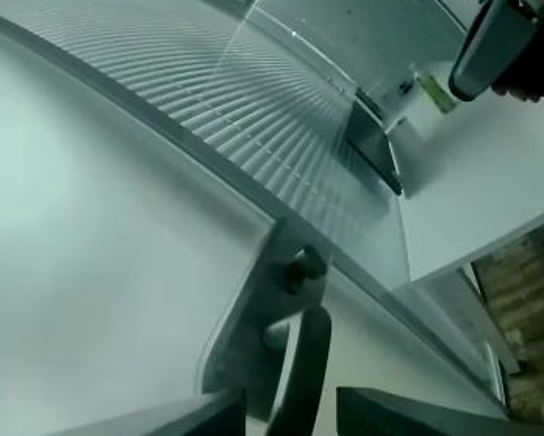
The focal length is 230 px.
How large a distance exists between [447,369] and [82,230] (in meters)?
0.616

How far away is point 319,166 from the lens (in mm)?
495

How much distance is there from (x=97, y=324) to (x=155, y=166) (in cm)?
17.6

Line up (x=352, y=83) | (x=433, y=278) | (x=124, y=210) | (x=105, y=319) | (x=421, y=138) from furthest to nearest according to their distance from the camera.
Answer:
1. (x=352, y=83)
2. (x=421, y=138)
3. (x=433, y=278)
4. (x=124, y=210)
5. (x=105, y=319)

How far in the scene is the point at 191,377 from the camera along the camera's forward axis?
0.484 ft

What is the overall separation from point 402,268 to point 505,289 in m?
0.806

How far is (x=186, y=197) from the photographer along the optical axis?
0.256 m

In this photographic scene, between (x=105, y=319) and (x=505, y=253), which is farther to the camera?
(x=505, y=253)

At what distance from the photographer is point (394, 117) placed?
4.098 feet

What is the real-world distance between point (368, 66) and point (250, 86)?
2.018 m

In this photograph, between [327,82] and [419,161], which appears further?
[327,82]

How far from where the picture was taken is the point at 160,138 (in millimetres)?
251

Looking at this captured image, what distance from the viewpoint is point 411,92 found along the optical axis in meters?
1.290

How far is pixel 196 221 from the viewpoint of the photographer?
0.244 metres

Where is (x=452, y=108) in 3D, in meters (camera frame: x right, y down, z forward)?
(0.622, -0.429, 0.704)

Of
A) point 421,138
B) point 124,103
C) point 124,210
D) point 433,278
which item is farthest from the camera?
point 421,138

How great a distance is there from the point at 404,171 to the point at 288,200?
0.580 m

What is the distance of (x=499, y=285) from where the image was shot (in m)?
0.747

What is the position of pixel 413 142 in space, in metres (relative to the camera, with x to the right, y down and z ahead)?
(0.517, -0.304, 0.806)

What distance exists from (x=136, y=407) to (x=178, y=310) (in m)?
0.081

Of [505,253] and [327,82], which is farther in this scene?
[327,82]

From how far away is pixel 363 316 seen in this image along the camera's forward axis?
0.956 feet

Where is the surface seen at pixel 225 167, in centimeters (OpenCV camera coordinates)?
(-5.4, -5.9, 28.0)
